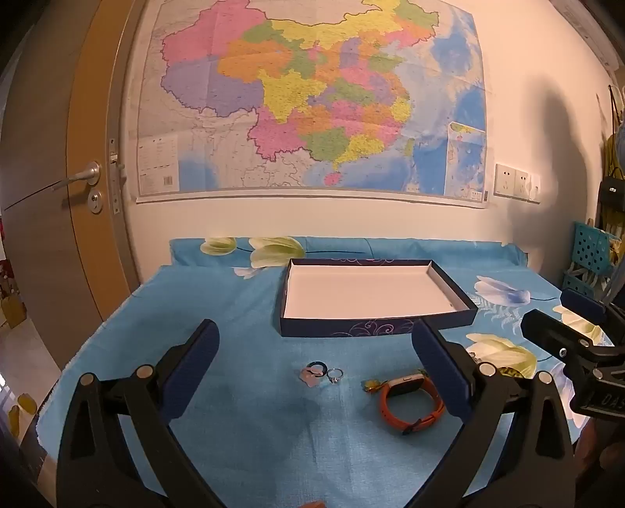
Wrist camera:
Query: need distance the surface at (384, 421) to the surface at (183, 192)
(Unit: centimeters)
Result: 57.8 centimeters.
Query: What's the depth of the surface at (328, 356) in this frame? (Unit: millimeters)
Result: 272 millimeters.
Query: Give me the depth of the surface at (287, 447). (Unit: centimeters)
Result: 15.7 centimeters.
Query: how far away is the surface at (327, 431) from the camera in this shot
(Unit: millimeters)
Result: 175 millimeters.
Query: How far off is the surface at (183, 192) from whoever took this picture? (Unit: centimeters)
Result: 49.6 centimeters.
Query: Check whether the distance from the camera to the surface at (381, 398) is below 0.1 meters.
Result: No.
